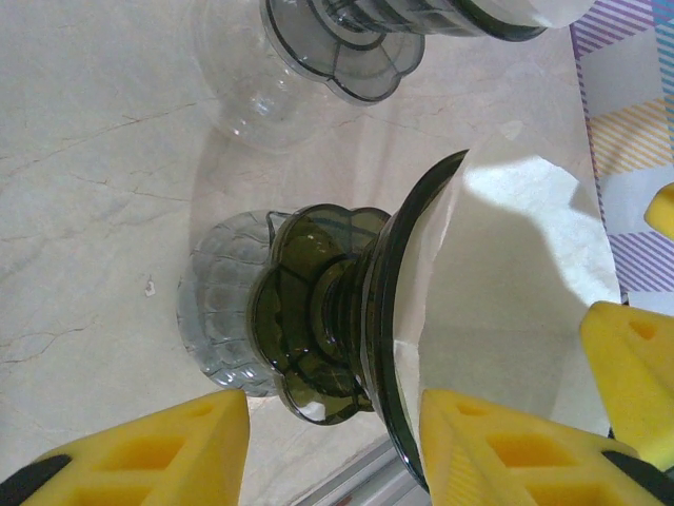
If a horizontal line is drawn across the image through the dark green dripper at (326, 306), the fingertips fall below it.
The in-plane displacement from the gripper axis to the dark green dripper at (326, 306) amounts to 0.2 centimetres to the left and 2.0 centimetres down.
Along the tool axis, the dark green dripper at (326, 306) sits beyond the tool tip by 7.4 centimetres.
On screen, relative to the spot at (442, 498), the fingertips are higher.
